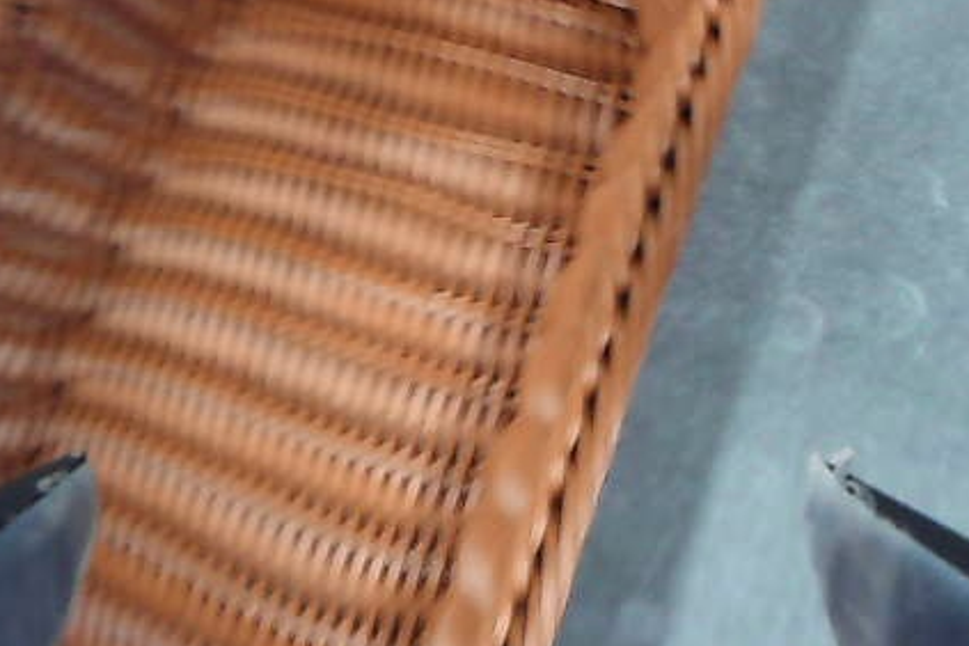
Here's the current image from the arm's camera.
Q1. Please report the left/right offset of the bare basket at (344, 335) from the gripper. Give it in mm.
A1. left: 34

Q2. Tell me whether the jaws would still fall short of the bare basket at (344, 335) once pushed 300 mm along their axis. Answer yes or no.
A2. no

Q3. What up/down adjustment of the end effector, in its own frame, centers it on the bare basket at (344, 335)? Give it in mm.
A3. down: 40

